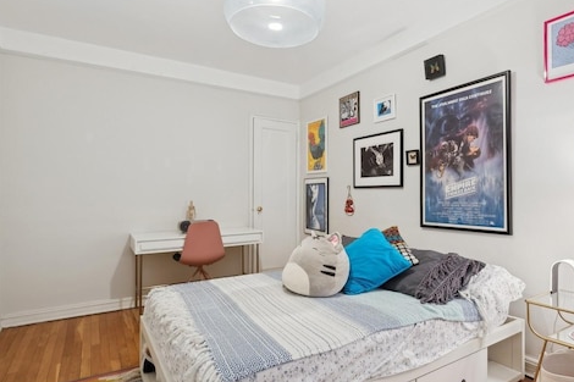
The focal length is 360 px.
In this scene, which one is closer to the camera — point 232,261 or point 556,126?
point 556,126

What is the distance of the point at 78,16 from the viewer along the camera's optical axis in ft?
10.1

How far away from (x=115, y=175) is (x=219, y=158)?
3.59 ft

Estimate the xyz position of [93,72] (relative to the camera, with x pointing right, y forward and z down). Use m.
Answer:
(-1.87, 3.69, -1.15)

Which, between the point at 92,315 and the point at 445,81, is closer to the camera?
the point at 445,81

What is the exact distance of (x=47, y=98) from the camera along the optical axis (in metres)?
3.54

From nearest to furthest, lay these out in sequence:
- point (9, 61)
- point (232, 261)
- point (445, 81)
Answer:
point (445, 81), point (9, 61), point (232, 261)

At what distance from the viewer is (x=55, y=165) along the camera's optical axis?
3561 millimetres

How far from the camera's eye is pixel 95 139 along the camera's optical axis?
12.2 feet

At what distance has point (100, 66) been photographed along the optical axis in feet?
12.0

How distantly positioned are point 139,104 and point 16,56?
104cm

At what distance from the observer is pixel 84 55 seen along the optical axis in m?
3.59

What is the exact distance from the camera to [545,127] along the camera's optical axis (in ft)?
6.97

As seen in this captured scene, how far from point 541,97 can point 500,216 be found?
0.79 m

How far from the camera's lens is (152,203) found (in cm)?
393

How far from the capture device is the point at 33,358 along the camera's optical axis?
2.69 metres

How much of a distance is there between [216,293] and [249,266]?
89.4 inches

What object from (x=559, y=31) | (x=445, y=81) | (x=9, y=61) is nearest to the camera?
(x=559, y=31)

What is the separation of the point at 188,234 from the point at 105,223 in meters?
0.89

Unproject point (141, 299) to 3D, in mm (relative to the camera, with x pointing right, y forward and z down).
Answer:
(-1478, 3770, 1117)

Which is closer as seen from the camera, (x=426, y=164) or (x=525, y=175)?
(x=525, y=175)

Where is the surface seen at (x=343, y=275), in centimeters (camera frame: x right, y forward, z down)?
(34, 209, 50)

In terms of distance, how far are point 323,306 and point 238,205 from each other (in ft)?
8.69
